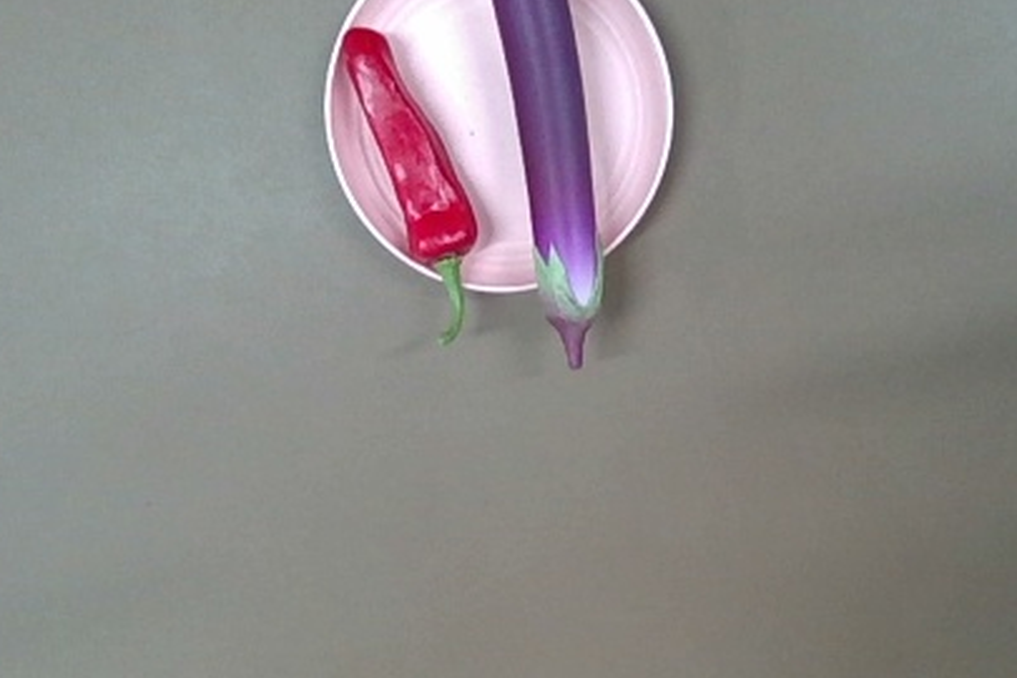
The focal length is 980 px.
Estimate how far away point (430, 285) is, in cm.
60.2
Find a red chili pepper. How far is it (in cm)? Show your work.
Location: (433, 202)
Edges: (371, 29), (463, 295)
Span in pixels = √((463 − 371)² + (295 − 29)²) = 281 px
Physical span ≈ 15.4 cm
Depth = focal length × physical span / span in pixels = 980 × 15.4 / 281 = 53.7 cm
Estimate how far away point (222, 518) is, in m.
0.649
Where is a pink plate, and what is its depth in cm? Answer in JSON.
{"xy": [428, 3], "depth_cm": 55.4}
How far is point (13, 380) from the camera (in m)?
0.632
